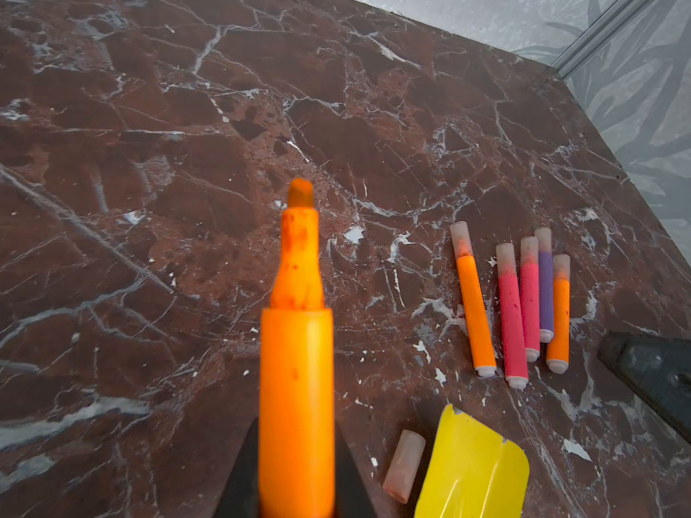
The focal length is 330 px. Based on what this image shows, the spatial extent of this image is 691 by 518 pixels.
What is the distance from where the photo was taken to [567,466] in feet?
0.956

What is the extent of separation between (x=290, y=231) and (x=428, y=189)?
317 millimetres

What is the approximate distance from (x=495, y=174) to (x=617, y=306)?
0.636 ft

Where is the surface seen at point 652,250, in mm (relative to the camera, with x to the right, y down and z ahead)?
(426, -13, 535)

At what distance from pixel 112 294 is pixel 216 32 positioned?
0.277 meters

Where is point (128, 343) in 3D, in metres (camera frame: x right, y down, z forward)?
(-0.126, 0.046, 0.176)

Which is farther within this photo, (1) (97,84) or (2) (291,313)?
(1) (97,84)

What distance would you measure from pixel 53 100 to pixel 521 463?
404 millimetres

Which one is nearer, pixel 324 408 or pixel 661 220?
pixel 324 408

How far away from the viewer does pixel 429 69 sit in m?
0.484

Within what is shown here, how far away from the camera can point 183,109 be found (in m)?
0.261

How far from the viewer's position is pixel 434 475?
214 mm

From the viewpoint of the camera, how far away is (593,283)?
1.399 ft

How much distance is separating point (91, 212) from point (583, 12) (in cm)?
86.8

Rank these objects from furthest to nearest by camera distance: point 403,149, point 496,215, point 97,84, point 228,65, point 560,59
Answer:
point 560,59 > point 496,215 > point 403,149 > point 228,65 > point 97,84

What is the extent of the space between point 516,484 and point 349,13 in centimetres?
51.6

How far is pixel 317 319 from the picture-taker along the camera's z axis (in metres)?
0.064

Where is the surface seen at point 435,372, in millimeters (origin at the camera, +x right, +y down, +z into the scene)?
(67, 81, 270)

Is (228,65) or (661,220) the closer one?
(228,65)

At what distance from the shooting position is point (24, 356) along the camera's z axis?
151 millimetres

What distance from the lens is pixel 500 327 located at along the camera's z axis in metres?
0.324

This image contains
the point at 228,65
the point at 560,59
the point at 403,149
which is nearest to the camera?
the point at 228,65

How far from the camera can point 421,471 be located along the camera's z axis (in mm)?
229
